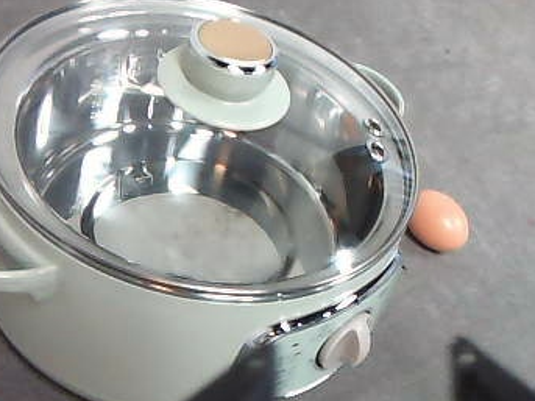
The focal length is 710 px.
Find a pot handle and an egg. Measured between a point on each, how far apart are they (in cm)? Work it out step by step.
Pot handle: at (35, 281), depth ~ 31.8 cm
Egg: at (440, 225), depth ~ 56.3 cm
Difference in the image plane ~ 20.9 cm
Depth difference = 56.3 - 31.8 = 24.5 cm
Straight-line distance = sqrt(difference in the image plane**2 + depth difference**2) = sqrt(20.9**2 + 24.5**2) = 32.2 cm
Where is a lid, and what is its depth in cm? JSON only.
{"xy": [191, 147], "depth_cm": 48.7}
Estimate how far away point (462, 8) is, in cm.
88.4
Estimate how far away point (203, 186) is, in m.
0.495
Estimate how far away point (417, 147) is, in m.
0.667
